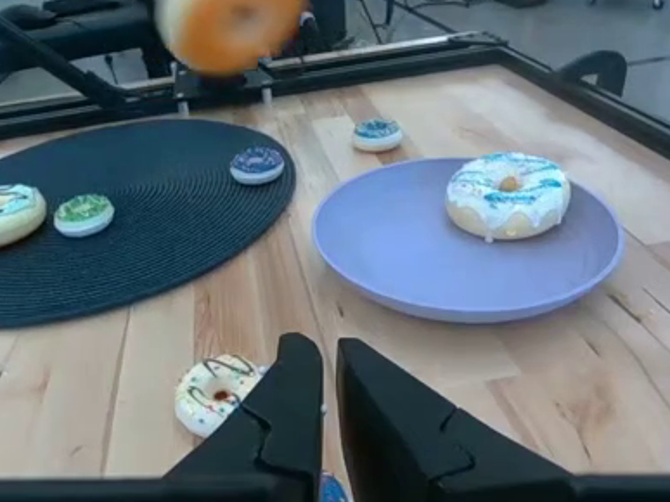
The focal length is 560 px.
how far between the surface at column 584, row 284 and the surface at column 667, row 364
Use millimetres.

About 55 mm.

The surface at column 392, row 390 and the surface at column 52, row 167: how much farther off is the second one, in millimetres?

Depth difference is 496 mm.

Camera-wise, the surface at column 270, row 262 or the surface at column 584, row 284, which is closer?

Going with the surface at column 584, row 284.

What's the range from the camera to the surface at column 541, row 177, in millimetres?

Roughly 405 mm.

